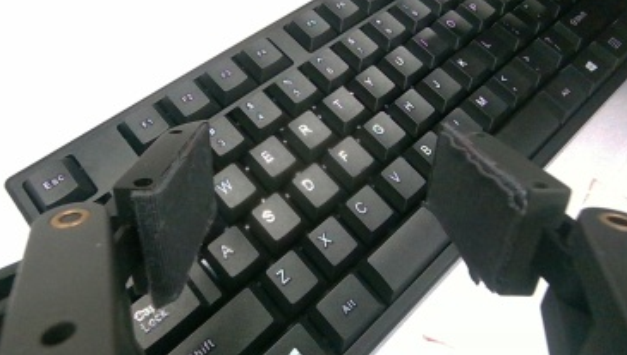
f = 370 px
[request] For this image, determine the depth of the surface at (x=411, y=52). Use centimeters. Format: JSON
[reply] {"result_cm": 17.5}
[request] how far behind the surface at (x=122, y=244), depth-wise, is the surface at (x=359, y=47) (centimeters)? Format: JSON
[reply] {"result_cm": 9.4}
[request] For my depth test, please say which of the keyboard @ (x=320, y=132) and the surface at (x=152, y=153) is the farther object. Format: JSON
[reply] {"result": "keyboard @ (x=320, y=132)"}
